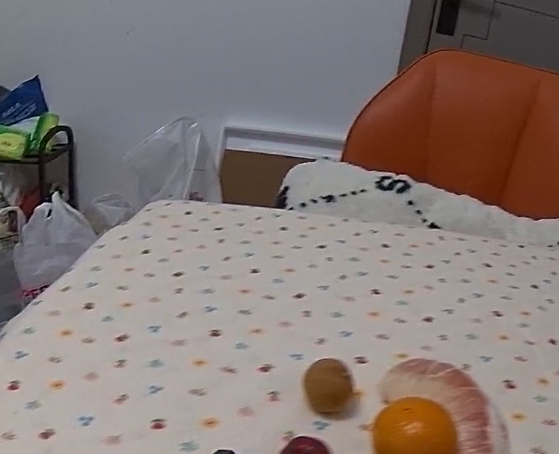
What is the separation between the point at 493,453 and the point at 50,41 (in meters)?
1.87

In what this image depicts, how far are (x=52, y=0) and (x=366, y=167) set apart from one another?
138.0cm

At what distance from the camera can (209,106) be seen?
1751 millimetres

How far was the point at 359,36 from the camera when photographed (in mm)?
1620

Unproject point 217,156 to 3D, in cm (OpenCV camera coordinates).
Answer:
(-19.0, -21.4, 172.3)

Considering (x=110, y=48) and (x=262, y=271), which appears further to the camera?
(x=110, y=48)

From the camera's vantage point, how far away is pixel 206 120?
176.8 centimetres

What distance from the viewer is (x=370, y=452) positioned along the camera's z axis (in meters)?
0.25

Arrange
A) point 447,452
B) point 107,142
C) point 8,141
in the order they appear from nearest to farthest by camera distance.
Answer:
1. point 447,452
2. point 8,141
3. point 107,142

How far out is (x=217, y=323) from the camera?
349 millimetres

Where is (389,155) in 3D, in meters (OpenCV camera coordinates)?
(0.162, -0.110, 0.852)

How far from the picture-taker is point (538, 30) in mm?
1522

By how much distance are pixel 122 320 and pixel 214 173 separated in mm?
1339

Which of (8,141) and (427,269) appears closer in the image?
(427,269)

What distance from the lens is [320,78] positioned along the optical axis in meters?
1.68

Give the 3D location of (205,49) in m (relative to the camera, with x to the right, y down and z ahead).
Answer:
(-0.239, -0.541, 1.689)

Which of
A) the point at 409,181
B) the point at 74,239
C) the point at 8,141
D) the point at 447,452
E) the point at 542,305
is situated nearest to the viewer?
the point at 447,452

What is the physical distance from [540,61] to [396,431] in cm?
162.7

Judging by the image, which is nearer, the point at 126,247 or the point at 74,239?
the point at 126,247

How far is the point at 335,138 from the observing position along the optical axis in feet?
5.68

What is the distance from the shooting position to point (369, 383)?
30.3 cm

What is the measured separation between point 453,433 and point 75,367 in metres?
0.20

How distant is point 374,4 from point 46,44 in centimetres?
104.6
